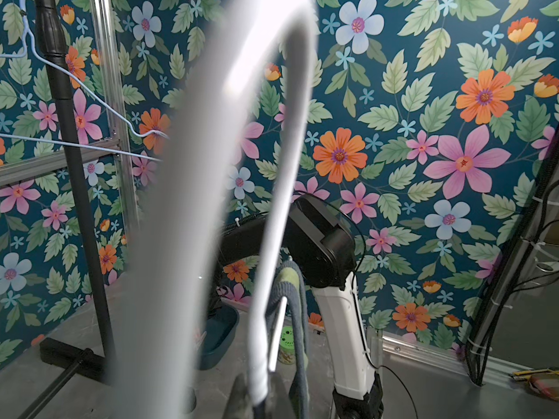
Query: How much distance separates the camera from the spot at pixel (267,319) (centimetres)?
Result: 11.4 cm.
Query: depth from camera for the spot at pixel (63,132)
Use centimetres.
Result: 42.0 cm.
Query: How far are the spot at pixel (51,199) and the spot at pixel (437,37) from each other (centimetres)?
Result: 89.7 cm.
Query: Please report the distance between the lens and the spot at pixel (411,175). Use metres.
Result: 0.674 m.
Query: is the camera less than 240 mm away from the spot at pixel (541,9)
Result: No.
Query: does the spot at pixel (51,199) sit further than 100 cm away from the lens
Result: No.
